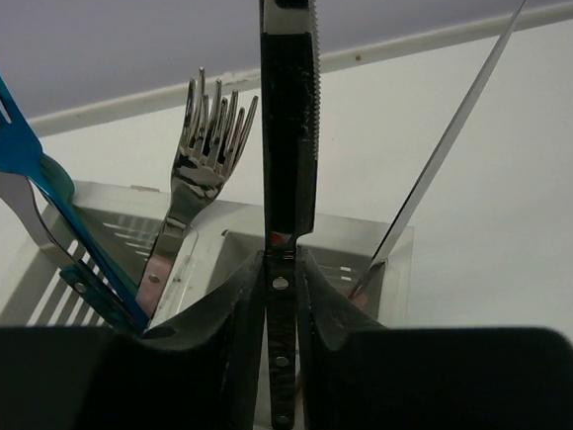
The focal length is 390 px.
Q: Q: lateral offset of the blue fork at [8, 143] from the end effector's fingertips. No need to be exact. Write numbers in words.
A: Twelve centimetres left
Q: how far r the fingers from the dark table knife at [288, 42]
No need to be exact. Write numbers in words.
A: Eight centimetres
Q: how far r the fingers from the silver fork at [12, 188]
No need to be exact. Write numbers in words.
A: Thirteen centimetres
Q: From the fingertips, how far forward (along the gripper axis) is the blue fork at [8, 143]? No need to be exact. Write numbers in words.
A: Five centimetres
